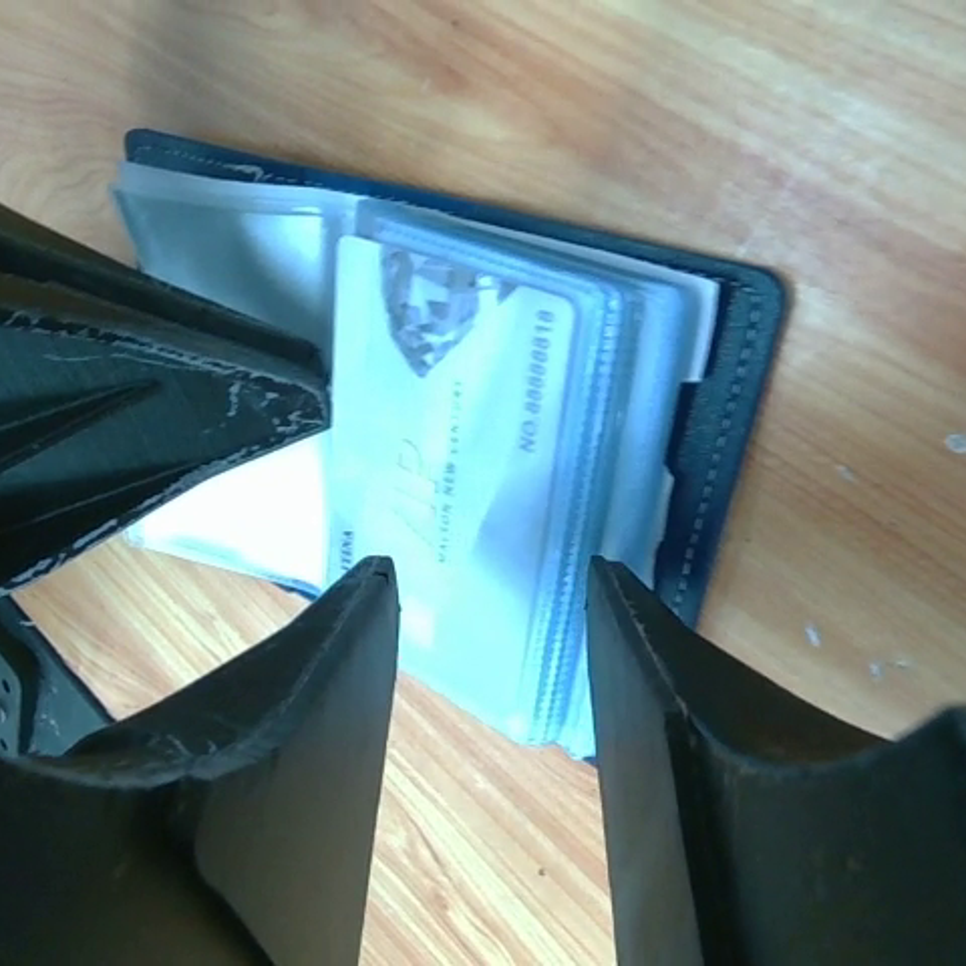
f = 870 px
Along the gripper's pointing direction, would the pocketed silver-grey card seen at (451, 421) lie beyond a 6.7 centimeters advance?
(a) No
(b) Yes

a

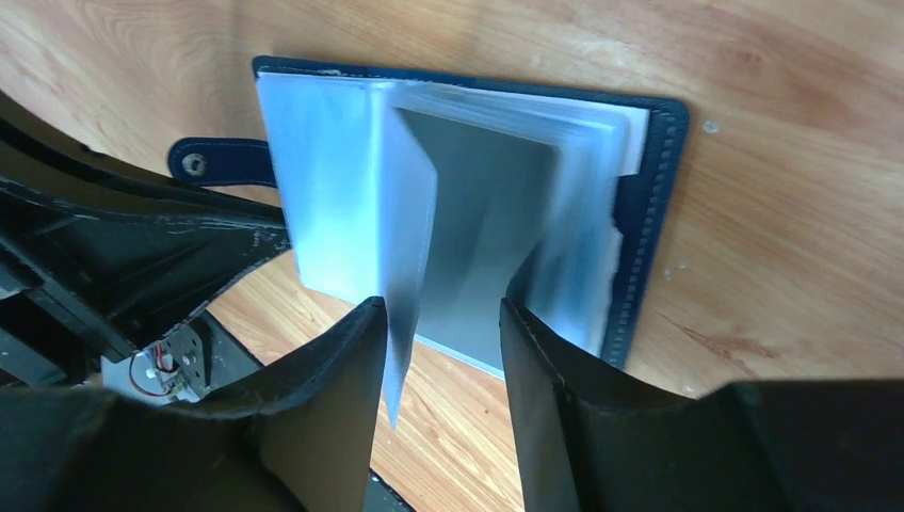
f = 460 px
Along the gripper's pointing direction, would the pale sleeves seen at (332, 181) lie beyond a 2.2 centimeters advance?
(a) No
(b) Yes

b

